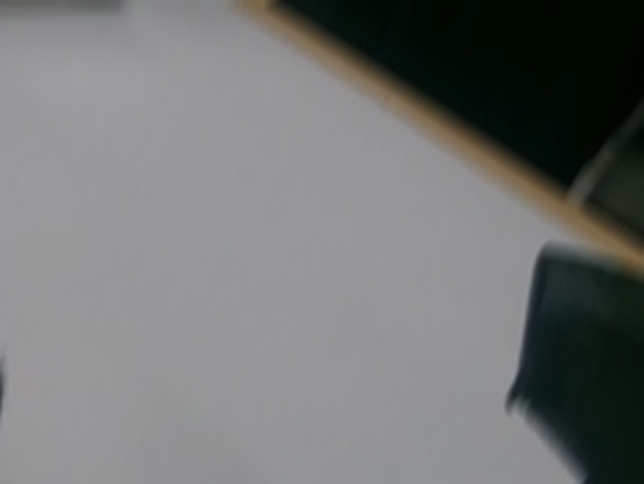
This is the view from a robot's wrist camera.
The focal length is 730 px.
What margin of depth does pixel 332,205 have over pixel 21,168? 7.9 centimetres
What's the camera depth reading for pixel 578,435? 9.3 centimetres
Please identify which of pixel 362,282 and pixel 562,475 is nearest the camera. pixel 562,475
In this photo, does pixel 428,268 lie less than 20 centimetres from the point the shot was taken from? nope
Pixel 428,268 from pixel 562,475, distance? 10.5 centimetres
